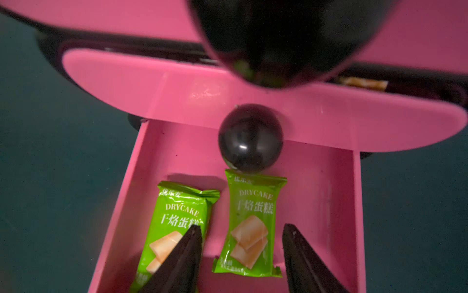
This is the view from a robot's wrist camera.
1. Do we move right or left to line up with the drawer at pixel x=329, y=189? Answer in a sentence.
The drawer at pixel x=329, y=189 is positioned to the gripper's right.
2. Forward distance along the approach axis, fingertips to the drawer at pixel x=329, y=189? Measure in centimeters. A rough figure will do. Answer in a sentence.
The approach-axis offset between the TCP and the drawer at pixel x=329, y=189 is 6 cm.
